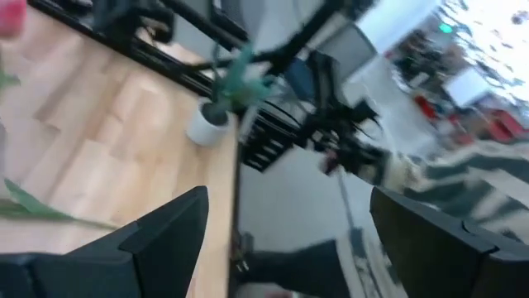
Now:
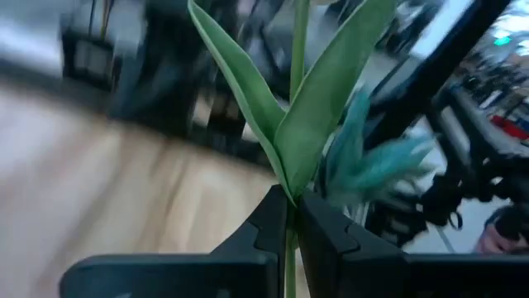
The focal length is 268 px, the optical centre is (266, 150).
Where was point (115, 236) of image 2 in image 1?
[75, 111]
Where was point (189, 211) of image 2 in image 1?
[123, 108]
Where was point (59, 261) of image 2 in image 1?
[42, 118]
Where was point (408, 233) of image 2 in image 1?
[276, 155]
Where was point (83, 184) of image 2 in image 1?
[51, 77]
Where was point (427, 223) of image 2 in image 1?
[287, 150]
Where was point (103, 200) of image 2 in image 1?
[66, 90]
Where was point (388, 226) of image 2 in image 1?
[263, 149]
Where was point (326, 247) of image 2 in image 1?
on the gripper
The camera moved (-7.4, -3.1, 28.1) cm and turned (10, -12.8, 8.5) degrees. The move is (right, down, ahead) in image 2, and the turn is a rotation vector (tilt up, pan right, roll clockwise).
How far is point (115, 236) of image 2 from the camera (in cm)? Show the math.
In image 1: (75, 111)
Lens distortion: small
Without the rotation = (75, 111) rotated by (-10, 12.8, -8.5) degrees = (154, 181)
Parallax in y = 181 - 236 = -55 px
Pixels from centre = 181 - 150 = 31 px
Depth = (focal length * move down - pixels from centre * move ahead) / parallax = (268 * (-3.1) - 31 * 28.1) / (-55) = (-830.8 - 871.1) / (-55) = -1701.9 / (-55) = 30.9 cm
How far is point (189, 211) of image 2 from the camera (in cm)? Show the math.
In image 1: (123, 108)
Lens distortion: small
Without the rotation = (123, 108) rotated by (-10, 12.8, -8.5) degrees = (192, 172)
Parallax in y = 172 - 211 = -39 px
Pixels from centre = 172 - 150 = 22 px
Depth = (focal length * move down - pixels from centre * move ahead) / parallax = (268 * (-3.1) - 22 * 28.1) / (-39) = (-830.8 - 618.2) / (-39) = -1449 / (-39) = 37.2 cm
